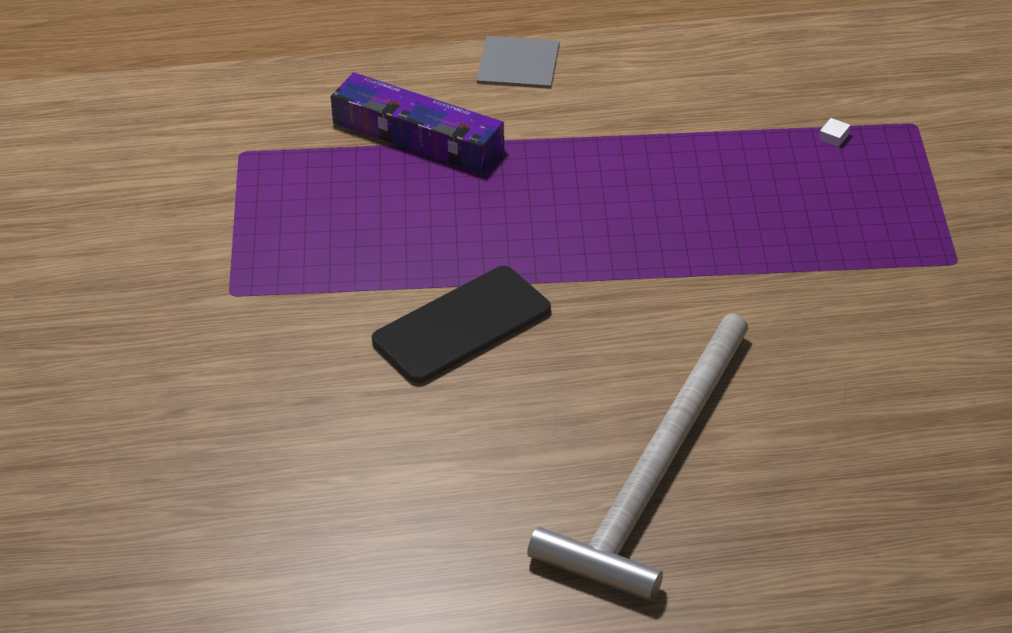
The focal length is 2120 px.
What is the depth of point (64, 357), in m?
1.939
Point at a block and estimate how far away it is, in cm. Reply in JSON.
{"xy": [834, 132], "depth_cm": 213.6}
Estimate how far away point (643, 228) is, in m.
2.054
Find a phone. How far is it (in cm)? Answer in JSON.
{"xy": [460, 324], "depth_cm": 195.0}
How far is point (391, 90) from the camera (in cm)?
215.7
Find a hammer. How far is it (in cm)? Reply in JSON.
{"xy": [643, 482], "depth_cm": 178.5}
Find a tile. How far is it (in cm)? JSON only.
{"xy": [518, 62], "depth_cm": 224.2}
